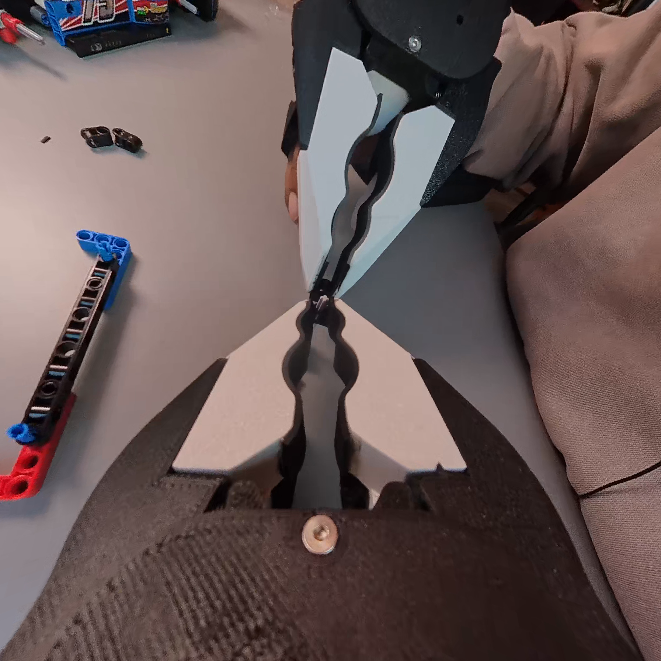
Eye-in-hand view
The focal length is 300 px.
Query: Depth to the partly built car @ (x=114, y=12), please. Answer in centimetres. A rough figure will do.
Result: The depth is 22 cm.
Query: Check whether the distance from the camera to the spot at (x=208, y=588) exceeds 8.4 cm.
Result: Nope.
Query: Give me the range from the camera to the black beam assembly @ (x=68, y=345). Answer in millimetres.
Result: Its depth is about 116 mm.
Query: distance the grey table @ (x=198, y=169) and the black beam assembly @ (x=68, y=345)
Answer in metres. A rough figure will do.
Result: 0.15 m
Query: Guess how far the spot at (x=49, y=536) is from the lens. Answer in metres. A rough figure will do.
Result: Around 0.10 m.
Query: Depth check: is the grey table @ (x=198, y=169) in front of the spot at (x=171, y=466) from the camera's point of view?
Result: Nope.
